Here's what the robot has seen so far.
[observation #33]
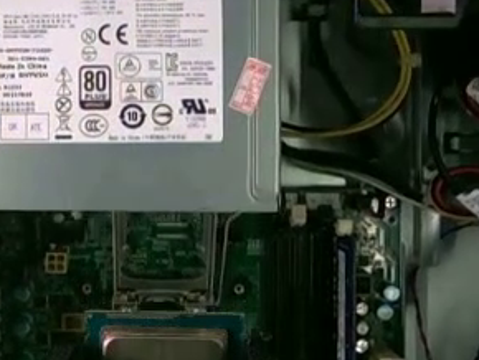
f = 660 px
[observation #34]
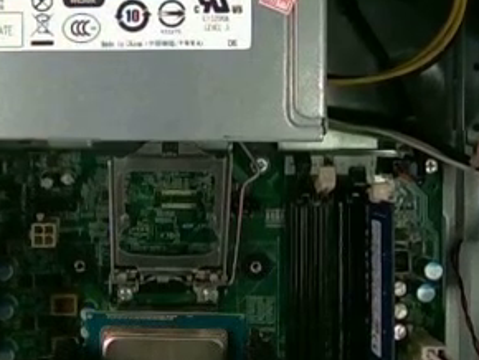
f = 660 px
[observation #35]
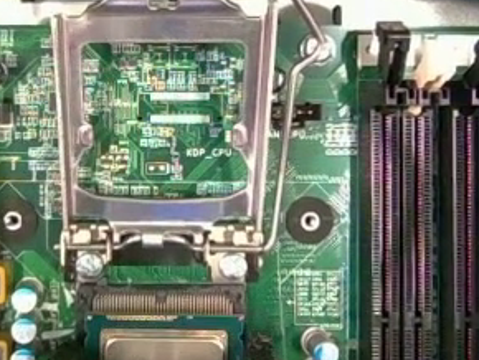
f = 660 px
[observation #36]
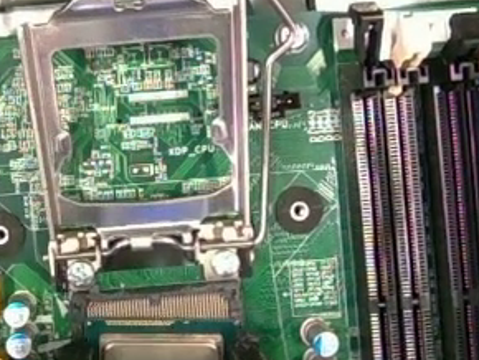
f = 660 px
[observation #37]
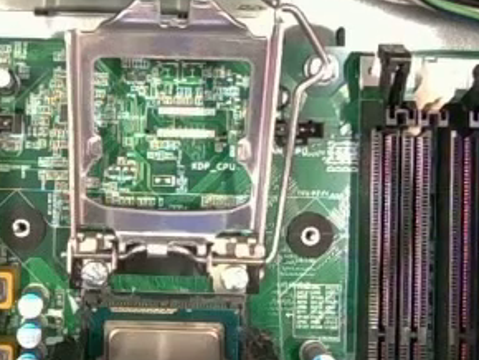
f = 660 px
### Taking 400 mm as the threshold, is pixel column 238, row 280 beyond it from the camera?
No.

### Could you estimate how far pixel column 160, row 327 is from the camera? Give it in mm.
165 mm.

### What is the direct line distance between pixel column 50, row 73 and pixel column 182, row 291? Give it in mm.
66 mm.

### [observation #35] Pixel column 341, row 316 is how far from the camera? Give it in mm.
177 mm.

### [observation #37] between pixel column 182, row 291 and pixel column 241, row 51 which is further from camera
Pixel column 182, row 291.

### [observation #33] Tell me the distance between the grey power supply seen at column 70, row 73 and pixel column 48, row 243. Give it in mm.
163 mm.

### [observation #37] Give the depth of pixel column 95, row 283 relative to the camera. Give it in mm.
168 mm.

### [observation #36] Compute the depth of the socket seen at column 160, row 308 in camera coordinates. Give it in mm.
164 mm.

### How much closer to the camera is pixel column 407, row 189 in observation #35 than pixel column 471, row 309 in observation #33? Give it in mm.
193 mm.

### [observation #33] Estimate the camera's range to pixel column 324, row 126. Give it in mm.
344 mm.

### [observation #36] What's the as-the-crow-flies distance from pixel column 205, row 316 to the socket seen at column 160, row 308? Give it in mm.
11 mm.

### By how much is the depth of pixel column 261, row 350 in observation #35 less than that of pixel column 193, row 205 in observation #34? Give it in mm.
119 mm.

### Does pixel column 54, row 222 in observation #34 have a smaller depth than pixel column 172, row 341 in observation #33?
No.

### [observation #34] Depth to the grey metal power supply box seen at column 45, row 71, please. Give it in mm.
132 mm.

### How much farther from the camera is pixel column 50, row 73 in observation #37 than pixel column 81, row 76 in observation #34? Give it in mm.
31 mm.

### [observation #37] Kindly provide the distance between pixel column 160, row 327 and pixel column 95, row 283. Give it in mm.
20 mm.

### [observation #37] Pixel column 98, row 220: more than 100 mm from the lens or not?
Yes.

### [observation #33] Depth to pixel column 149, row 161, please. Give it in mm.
181 mm.

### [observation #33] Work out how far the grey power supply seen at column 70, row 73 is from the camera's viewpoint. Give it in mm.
175 mm.

